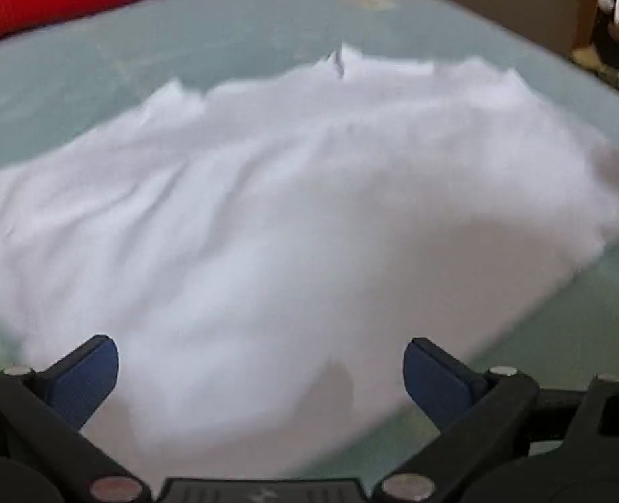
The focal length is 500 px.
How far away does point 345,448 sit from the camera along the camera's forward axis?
178mm

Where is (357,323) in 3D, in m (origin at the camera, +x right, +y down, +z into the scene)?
(0.022, 0.032, 0.220)

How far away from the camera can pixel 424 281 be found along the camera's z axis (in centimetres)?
24.4

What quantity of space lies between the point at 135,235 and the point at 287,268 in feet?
0.253

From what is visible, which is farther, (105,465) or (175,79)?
(175,79)

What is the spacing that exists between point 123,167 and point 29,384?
8.26 inches

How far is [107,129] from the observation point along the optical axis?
0.307 m

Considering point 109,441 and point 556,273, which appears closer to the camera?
point 109,441

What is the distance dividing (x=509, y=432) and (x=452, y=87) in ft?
1.292

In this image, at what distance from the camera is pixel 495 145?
352 millimetres

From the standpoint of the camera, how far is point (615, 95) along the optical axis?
51.8cm

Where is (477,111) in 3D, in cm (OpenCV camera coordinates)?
(14.4, -11.5, 38.9)

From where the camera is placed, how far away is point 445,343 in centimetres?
21.9

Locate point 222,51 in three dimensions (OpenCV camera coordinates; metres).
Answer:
(-0.079, -0.185, 0.427)

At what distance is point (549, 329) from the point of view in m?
0.234

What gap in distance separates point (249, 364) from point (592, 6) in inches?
48.72

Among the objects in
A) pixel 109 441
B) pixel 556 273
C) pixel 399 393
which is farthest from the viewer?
pixel 556 273

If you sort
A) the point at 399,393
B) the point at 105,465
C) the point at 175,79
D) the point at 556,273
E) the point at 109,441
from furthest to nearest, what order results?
1. the point at 175,79
2. the point at 556,273
3. the point at 399,393
4. the point at 109,441
5. the point at 105,465

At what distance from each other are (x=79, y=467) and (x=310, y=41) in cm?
47.4

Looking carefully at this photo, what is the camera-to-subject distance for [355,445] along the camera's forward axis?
179 mm

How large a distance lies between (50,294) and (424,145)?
25.4 cm

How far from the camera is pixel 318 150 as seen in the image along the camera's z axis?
30.9 centimetres
